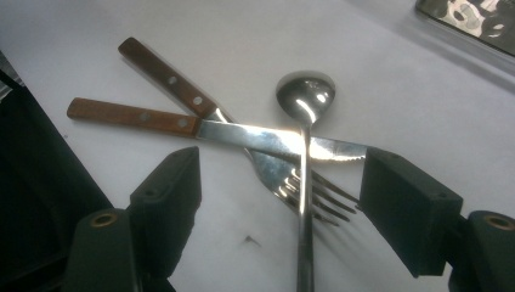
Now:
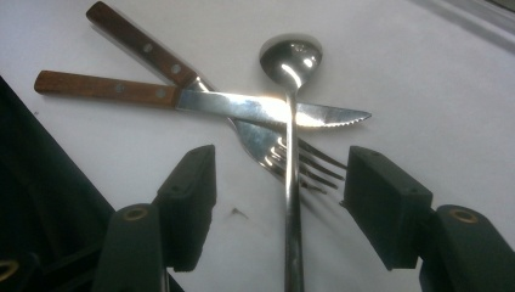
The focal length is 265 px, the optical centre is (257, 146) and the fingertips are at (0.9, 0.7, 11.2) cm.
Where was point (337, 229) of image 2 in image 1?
[349, 262]
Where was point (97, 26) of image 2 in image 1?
[128, 59]
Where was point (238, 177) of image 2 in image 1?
[252, 204]
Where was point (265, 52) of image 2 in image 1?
[281, 88]
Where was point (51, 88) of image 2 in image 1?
[82, 114]
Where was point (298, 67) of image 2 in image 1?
[312, 103]
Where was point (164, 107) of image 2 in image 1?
[185, 136]
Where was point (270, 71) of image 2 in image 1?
[285, 105]
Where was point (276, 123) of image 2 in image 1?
[290, 155]
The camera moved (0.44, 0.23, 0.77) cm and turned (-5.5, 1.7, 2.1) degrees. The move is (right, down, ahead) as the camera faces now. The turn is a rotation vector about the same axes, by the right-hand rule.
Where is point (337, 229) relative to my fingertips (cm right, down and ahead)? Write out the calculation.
Match in image 1: (349, 262)
Lens distortion: small
Without the rotation = (349, 262) rotated by (5.5, -1.7, -2.1) degrees = (341, 229)
Shift in x = 341 - 337 = 4 px, too small to triangulate
Estimated depth: about 13.2 cm
Right of the camera = (x - centre x) * depth / focal length = (337 - 257) * 13.2 / 265 = 4.0 cm
Down from the camera = (y - centre y) * depth / focal length = (229 - 146) * 13.2 / 265 = 4.1 cm
Offset = (right, down, depth) - fingertips = (4.0, 4.1, 13.2) - (0.9, 0.7, 11.2) = (3.1, 3.4, 2.0) cm
Is that point where the fingertips would close? no
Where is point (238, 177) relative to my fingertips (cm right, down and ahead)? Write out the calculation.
Match in image 1: (252, 204)
Lens distortion: small
Without the rotation = (252, 204) rotated by (5.5, -1.7, -2.1) degrees = (246, 178)
Shift in x = 246 - 238 = 8 px, too small to triangulate
Estimated depth: about 14.5 cm
Right of the camera = (x - centre x) * depth / focal length = (238 - 257) * 14.5 / 265 = -1.0 cm
Down from the camera = (y - centre y) * depth / focal length = (177 - 146) * 14.5 / 265 = 1.7 cm
Offset = (right, down, depth) - fingertips = (-1.0, 1.7, 14.5) - (0.9, 0.7, 11.2) = (-1.9, 1.0, 3.3) cm
Is that point where the fingertips would close? no
